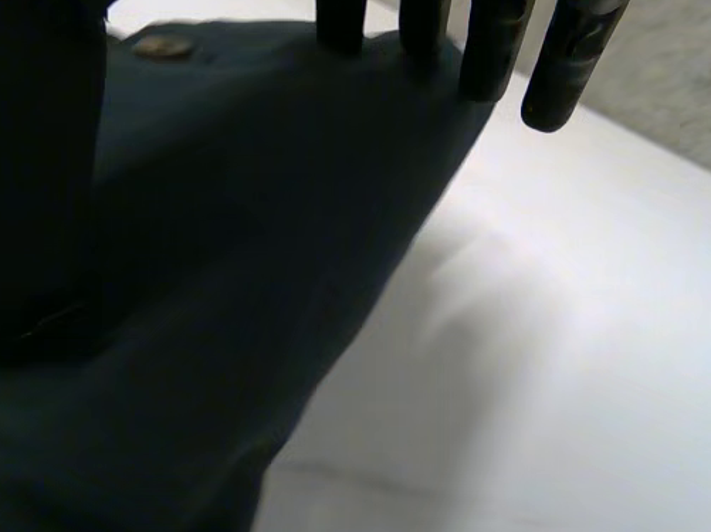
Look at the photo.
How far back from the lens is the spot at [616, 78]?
548 millimetres
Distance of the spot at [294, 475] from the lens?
153 millimetres
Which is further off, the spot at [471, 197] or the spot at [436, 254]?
The spot at [471, 197]
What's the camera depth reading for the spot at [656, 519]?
184 millimetres
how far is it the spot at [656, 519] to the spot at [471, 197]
180 millimetres
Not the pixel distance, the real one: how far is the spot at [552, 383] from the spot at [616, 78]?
435 millimetres
